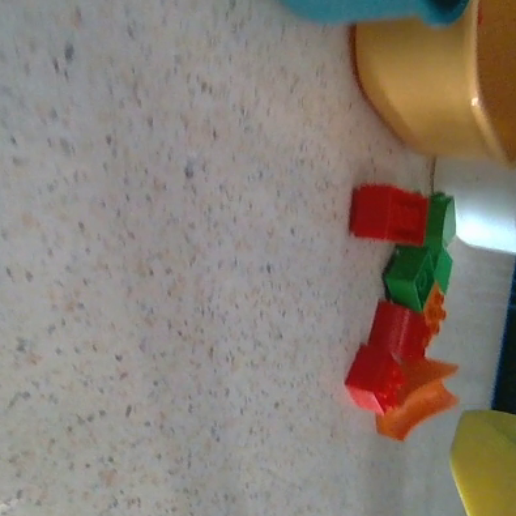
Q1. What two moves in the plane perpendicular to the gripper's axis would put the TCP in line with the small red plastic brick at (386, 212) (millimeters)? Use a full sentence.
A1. The alignment correction needed for the small red plastic brick at (386, 212) in the tool frame is 104 mm to the right and 39 mm down.

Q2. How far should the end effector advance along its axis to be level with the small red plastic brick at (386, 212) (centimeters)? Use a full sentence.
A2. The small red plastic brick at (386, 212) lies ahead of the gripper tips, along the gripper axis, by 19.8 cm.

